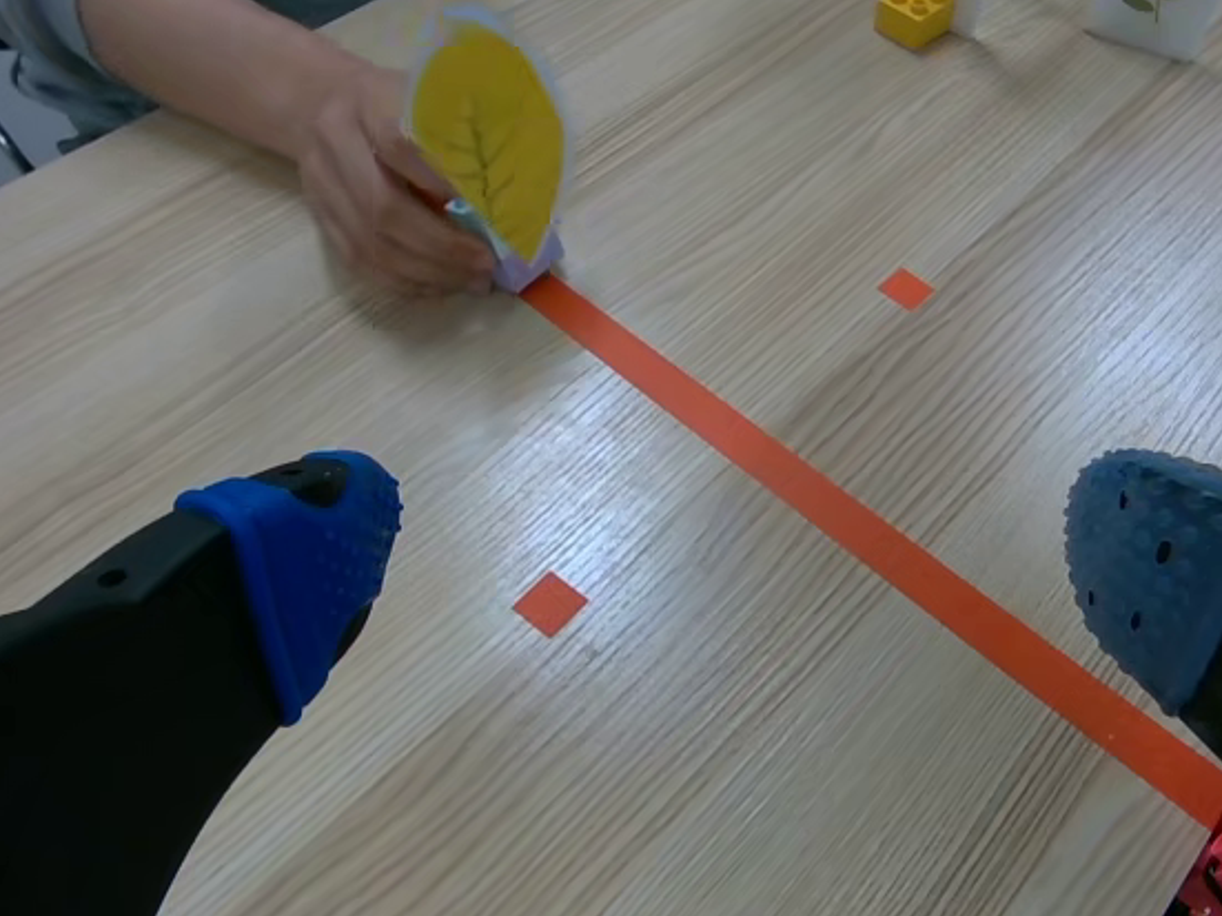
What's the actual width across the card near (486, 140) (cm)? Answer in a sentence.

To fit around the card near (486, 140), the fingers should spread 6.8 cm.

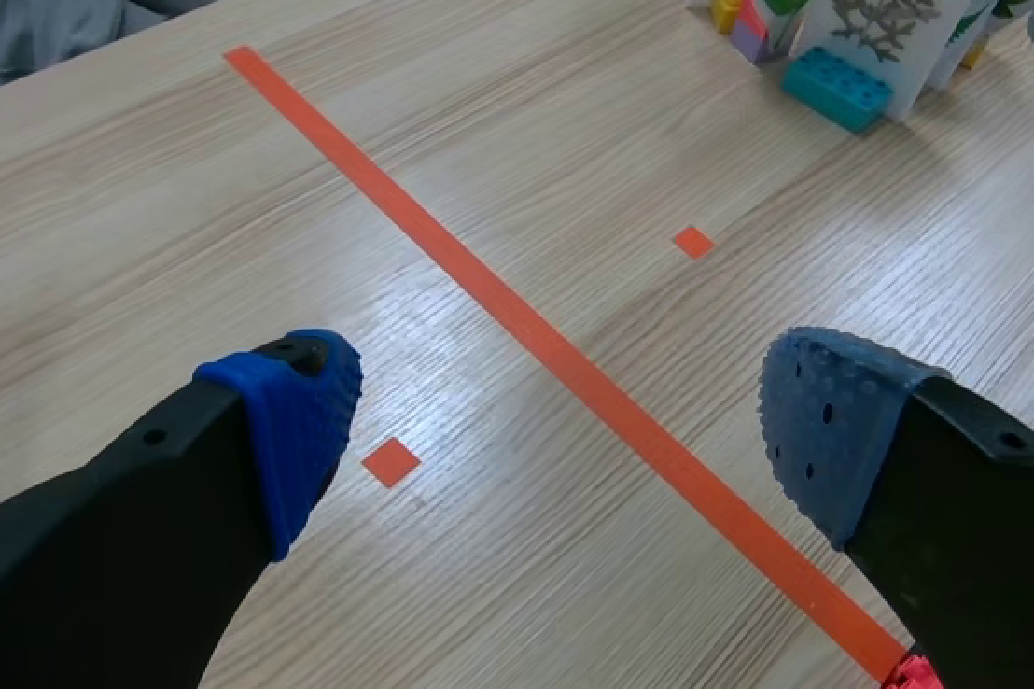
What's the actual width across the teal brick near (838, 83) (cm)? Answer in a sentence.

To fit around the teal brick near (838, 83), the fingers should spread 3.9 cm.

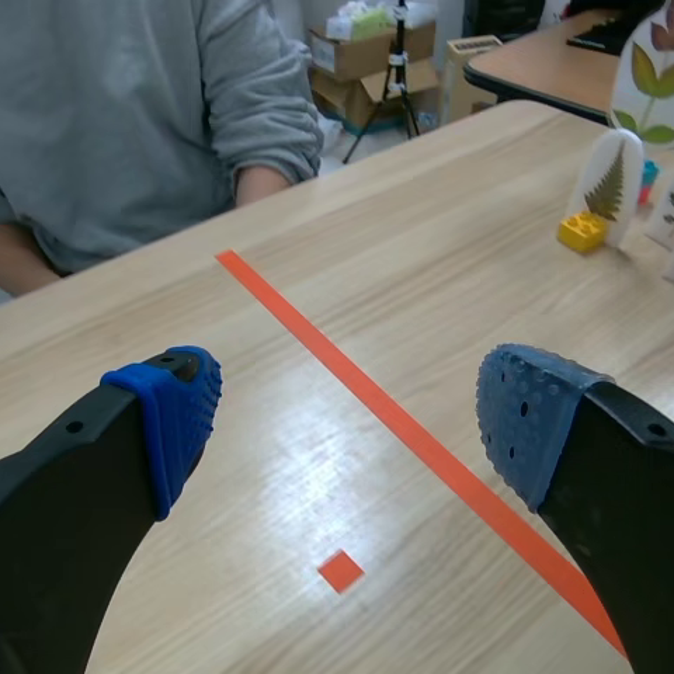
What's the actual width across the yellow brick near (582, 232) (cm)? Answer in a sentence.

To fit around the yellow brick near (582, 232), the fingers should spread 4.7 cm.

